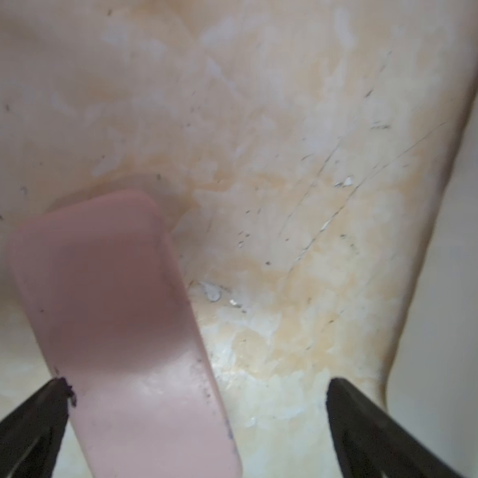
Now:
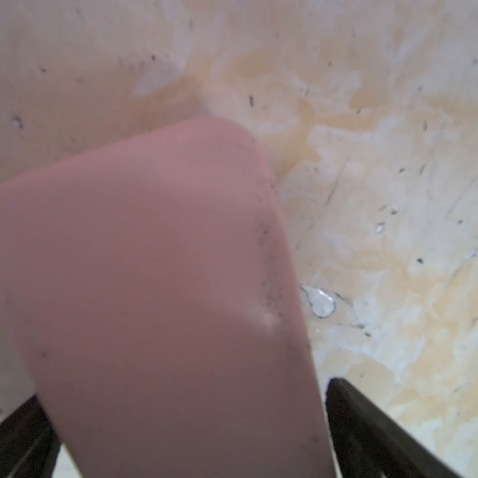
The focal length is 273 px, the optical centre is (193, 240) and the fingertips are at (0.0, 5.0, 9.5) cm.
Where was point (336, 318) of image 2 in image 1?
[222, 301]
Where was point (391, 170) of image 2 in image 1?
[241, 211]
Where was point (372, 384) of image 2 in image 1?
[252, 346]
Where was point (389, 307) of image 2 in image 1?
[254, 293]
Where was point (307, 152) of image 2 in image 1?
[193, 203]
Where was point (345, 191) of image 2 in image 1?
[217, 224]
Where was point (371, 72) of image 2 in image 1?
[222, 162]
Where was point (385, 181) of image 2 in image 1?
[239, 218]
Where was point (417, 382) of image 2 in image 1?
[281, 344]
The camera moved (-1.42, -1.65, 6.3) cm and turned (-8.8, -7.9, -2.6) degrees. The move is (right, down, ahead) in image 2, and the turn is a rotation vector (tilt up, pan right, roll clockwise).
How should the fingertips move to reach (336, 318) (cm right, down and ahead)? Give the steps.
In image 1: (222, 301)
Lens distortion: small
With the camera's turn undone = (222, 301) rotated by (8.8, 7.9, 2.6) degrees = (258, 261)
Parallax in x = 258 − 336 = -78 px
Pixels from centre = 258 − 193 = 65 px
Depth = (focal length × move right − pixels from centre × move ahead) ÷ parallax = (273 × (-1.42) − 65 × 6.3) ÷ (-78) = (-387.66 − 409.5) ÷ (-78) = -797.16 ÷ (-78) = 10.2 cm
Right of the camera = (x − centre x) × depth ÷ focal length = (336 − 193) × 10.2 ÷ 273 = 5.3 cm
Down from the camera = (y − centre y) × depth ÷ focal length = (318 − 240) × 10.2 ÷ 273 = 2.9 cm
Offset = (right, down, depth) − fingertips = (5.3, 2.9, 10.2) − (0.0, 5.0, 9.5) = (5.3, -2.1, 0.7) cm
Between the fingers? no
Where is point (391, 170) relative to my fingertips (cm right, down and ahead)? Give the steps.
In image 1: (241, 211)
Lens distortion: small
With the camera's turn undone = (241, 211) rotated by (8.8, 7.9, 2.6) degrees = (285, 169)
Parallax in x = 285 − 391 = -106 px
Pixels from centre = 285 − 193 = 92 px
Depth = (focal length × move right − pixels from centre × move ahead) ÷ parallax = (273 × (-1.42) − 92 × 6.3) ÷ (-106) = (-387.66 − 579.6) ÷ (-106) = -967.26 ÷ (-106) = 9.1 cm
Right of the camera = (x − centre x) × depth ÷ focal length = (391 − 193) × 9.1 ÷ 273 = 6.6 cm
Down from the camera = (y − centre y) × depth ÷ focal length = (170 − 240) × 9.1 ÷ 273 = -2.3 cm
Offset = (right, down, depth) − fingertips = (6.6, -2.3, 9.1) − (0.0, 5.0, 9.5) = (6.6, -7.3, -0.4) cm
Between the fingers? no
